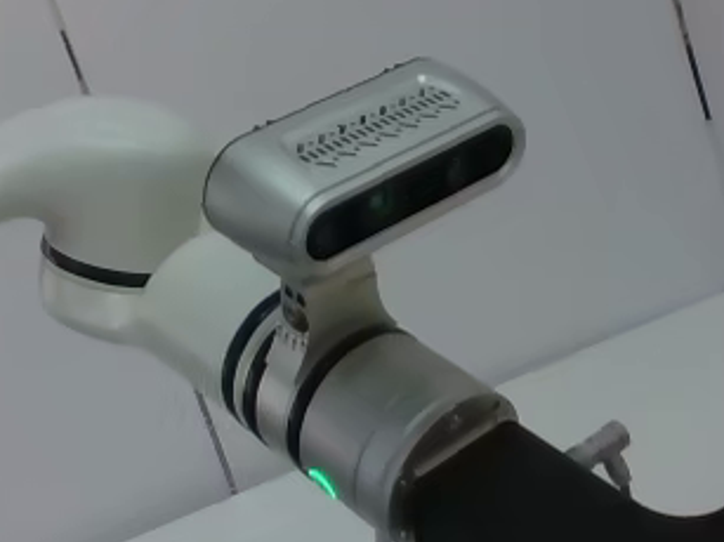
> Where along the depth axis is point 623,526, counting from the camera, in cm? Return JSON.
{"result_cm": 38.5}
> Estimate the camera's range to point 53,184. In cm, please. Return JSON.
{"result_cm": 51.7}
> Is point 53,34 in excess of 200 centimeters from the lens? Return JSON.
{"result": false}
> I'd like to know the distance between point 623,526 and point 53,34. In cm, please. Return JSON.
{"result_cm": 59.7}
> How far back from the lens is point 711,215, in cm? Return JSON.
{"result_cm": 100.8}
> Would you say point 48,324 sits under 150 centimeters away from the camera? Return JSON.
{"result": true}
